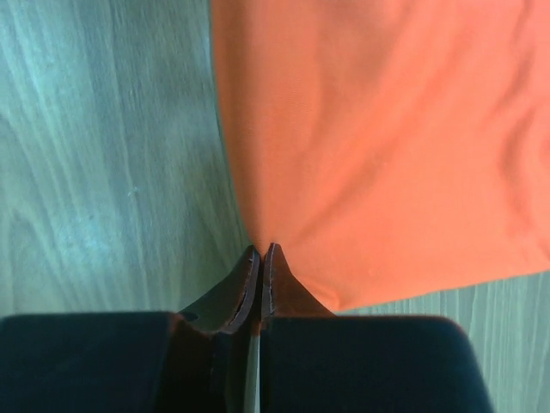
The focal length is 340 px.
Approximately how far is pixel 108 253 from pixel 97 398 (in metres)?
0.124

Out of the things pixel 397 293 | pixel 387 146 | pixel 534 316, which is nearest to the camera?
pixel 387 146

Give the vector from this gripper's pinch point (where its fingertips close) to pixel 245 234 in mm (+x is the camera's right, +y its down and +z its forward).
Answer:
(-9, -8, 4)

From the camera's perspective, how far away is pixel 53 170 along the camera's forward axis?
0.131 metres

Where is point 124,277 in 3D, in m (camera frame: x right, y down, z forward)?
(-0.065, 0.029, 0.144)

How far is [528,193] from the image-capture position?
0.579ft

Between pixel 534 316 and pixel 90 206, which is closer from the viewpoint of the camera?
pixel 90 206

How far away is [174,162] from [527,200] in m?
0.179

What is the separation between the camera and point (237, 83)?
141mm

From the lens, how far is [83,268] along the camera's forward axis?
139mm

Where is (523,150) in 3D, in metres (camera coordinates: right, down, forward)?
(0.126, -0.030, 0.172)

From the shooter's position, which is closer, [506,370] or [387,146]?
[387,146]

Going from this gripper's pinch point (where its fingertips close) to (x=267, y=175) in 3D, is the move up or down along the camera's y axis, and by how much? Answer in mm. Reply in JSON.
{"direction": "up", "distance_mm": 34}

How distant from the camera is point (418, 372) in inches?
1.19

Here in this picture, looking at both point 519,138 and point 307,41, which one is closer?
point 307,41

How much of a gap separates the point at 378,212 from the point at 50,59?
0.495 ft

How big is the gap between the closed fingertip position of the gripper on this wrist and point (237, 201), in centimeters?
2.5

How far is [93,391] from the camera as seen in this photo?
0.030m

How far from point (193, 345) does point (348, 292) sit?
0.142 metres

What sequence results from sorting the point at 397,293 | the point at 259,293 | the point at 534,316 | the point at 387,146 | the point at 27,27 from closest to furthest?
the point at 259,293 < the point at 27,27 < the point at 387,146 < the point at 397,293 < the point at 534,316

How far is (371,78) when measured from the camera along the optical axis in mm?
147

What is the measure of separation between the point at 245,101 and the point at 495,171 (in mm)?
133

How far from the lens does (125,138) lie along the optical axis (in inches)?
5.31

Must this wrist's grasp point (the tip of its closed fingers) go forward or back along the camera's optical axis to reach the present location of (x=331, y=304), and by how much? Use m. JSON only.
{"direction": "forward", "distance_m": 0.022}

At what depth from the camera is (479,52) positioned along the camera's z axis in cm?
15.7

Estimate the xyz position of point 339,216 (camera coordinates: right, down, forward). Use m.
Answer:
(0.029, 0.003, 0.160)

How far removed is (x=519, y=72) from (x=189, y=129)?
0.158 meters
